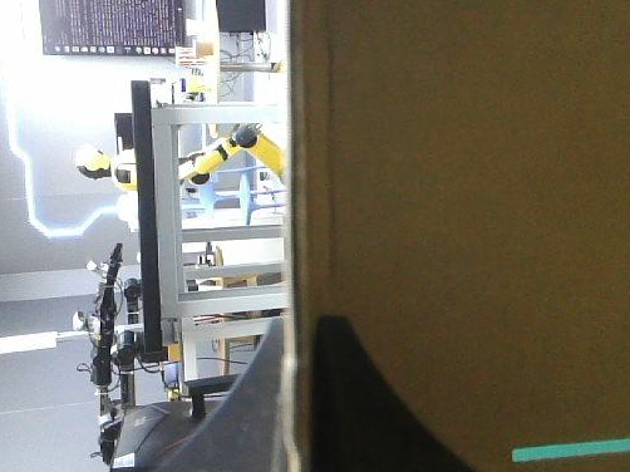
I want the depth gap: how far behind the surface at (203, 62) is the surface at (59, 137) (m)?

1.12

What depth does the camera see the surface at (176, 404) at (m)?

1.65

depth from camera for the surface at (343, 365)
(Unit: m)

0.10

